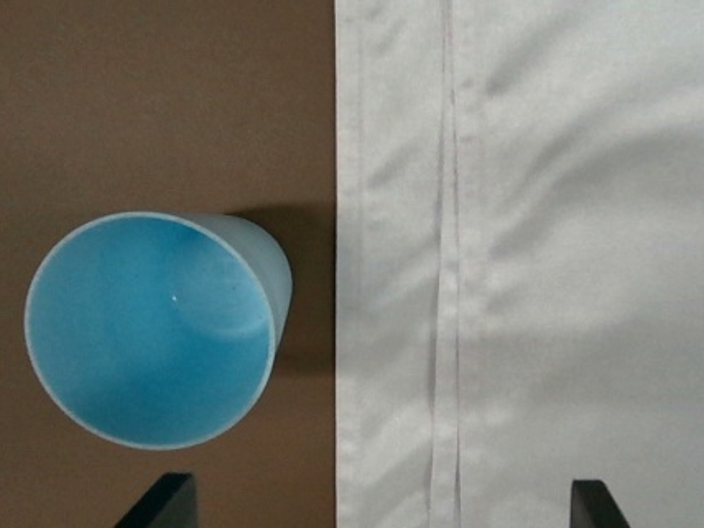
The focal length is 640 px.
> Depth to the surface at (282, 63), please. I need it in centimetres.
The surface at (282, 63) sits about 26.4cm away.
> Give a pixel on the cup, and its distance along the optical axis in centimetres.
(158, 331), 27.4cm
